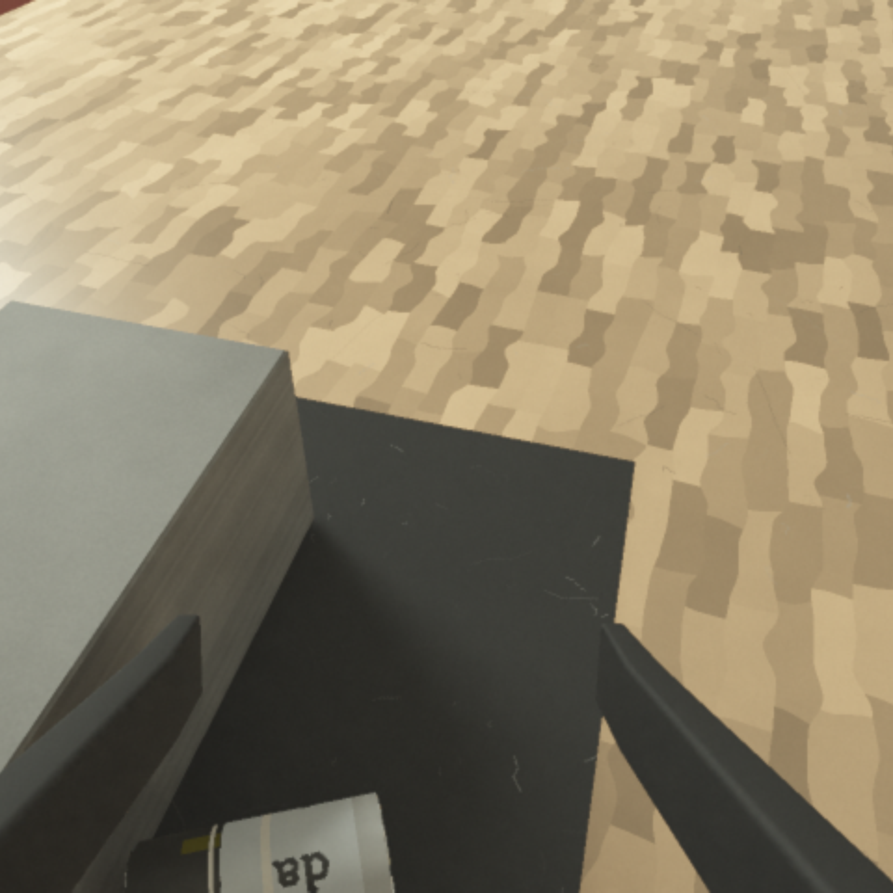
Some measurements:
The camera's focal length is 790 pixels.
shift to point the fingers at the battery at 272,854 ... 25 mm to the left, 39 mm down
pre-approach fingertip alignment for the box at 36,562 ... 70 mm to the left, 16 mm up
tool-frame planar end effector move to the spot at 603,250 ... 90 mm to the right, 87 mm up
